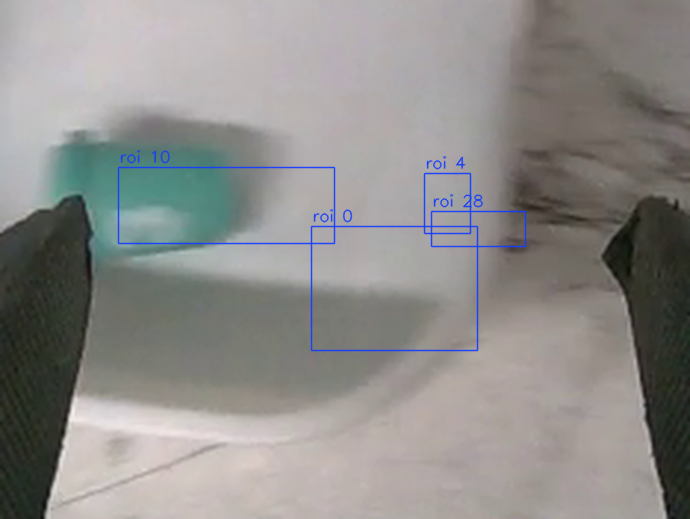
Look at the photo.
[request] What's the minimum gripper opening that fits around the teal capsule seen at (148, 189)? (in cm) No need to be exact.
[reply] about 3 cm
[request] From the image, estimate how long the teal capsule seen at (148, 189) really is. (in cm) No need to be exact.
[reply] about 5 cm
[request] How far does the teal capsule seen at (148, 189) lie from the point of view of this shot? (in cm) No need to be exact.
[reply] about 28 cm
